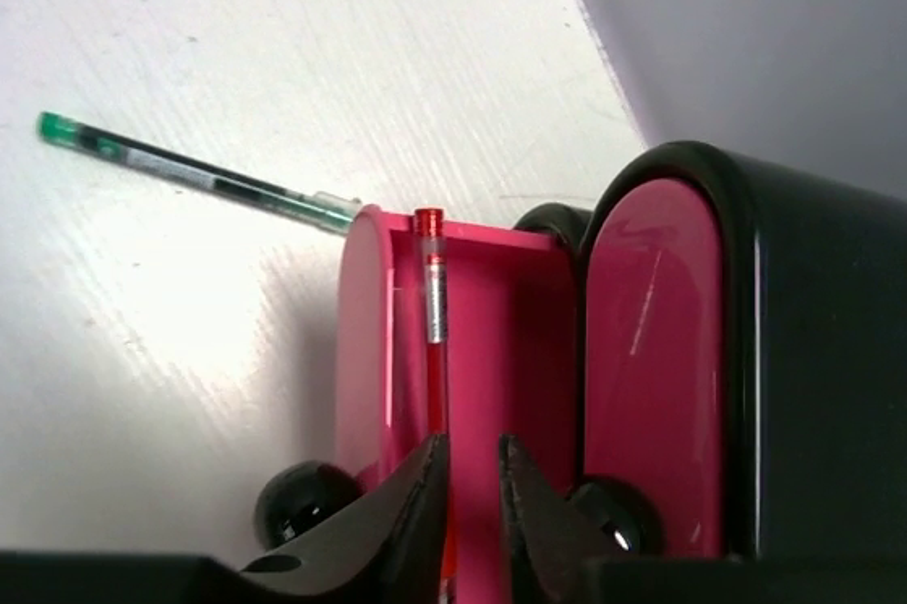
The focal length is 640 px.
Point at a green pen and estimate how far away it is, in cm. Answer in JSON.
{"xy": [324, 211], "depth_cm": 27.1}
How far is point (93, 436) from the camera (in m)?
0.234
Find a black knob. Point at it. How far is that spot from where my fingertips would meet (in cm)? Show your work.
Where the fingertips would meet: at (472, 449), depth ≈ 14.9 cm
Black knob: at (310, 491), depth ≈ 17.1 cm
Forward = object depth − fingertip depth = 17.1 − 14.9 = 2.2 cm
Right of the fingertips ≈ -4.5 cm
Down from the fingertips ≈ 1.4 cm
Straight-line distance = √(forward² + right² + down²) = √(2.2² + (-4.5)² + 1.4²) = 5.2 cm
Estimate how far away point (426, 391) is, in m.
0.180
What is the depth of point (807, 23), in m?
0.271
